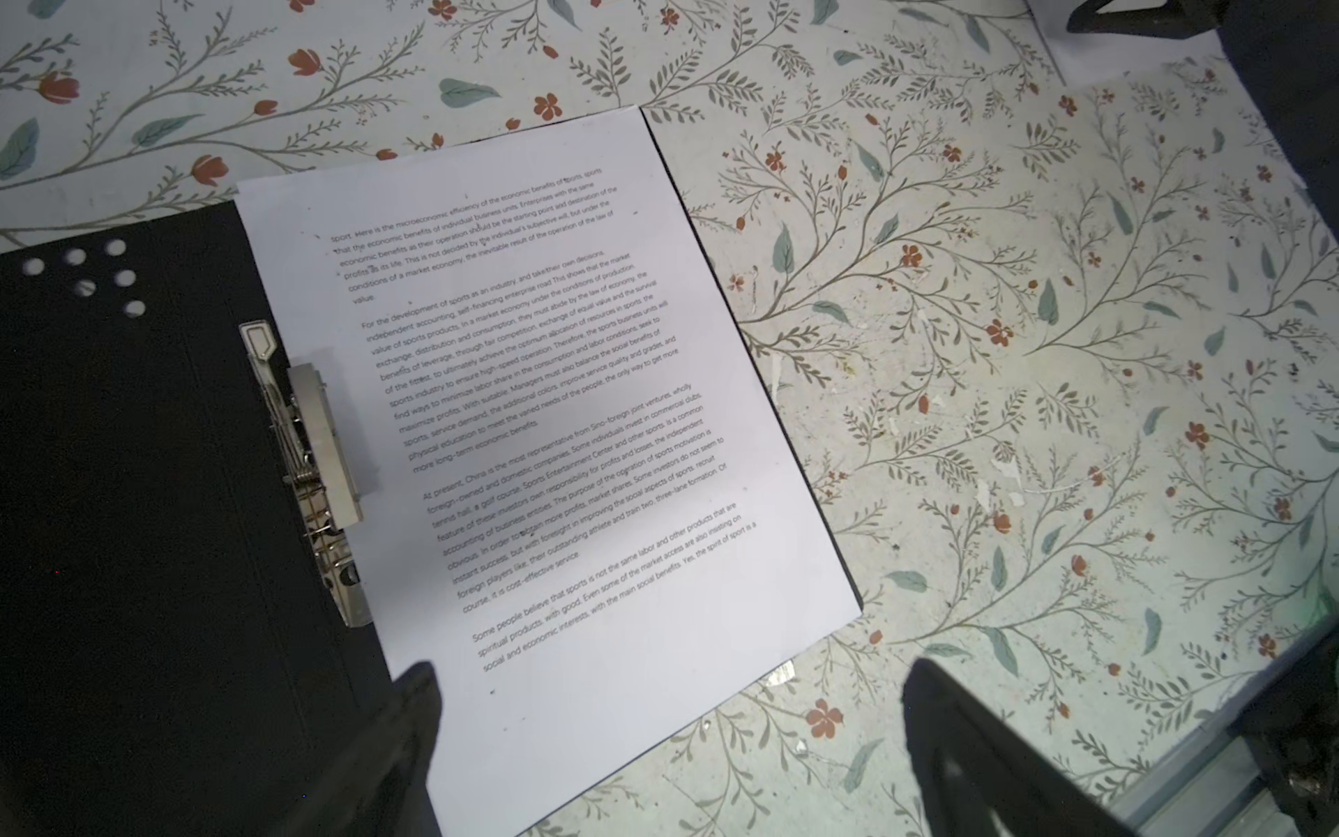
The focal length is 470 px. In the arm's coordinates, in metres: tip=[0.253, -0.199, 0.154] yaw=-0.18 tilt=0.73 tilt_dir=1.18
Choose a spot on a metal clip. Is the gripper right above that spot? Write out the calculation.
Metal clip: pixel (319, 448)
Spot straight below the gripper: (612, 607)
Gap right in the image ≈ -0.124 m
Gap up in the image ≈ 0.064 m
Image right, in the arm's axes = (cos(yaw), sin(yaw)) = (cos(-0.18), sin(-0.18)) = (0.984, -0.179)
Image up, in the arm's axes = (-sin(yaw), cos(yaw)) = (0.179, 0.984)
Move = gap right × image right + gap up × image up = -0.124 × (0.984, -0.179) + 0.064 × (0.179, 0.984) = (-0.111, 0.085) m
Target = tip + move = (0.253, -0.199) + (-0.111, 0.085) = (0.142, -0.114) m
Distance to move = √((-0.111)² + 0.085²) = 0.140 m
Lined up (within 0.02 m)? 0.140 ≥ 0.02, so no
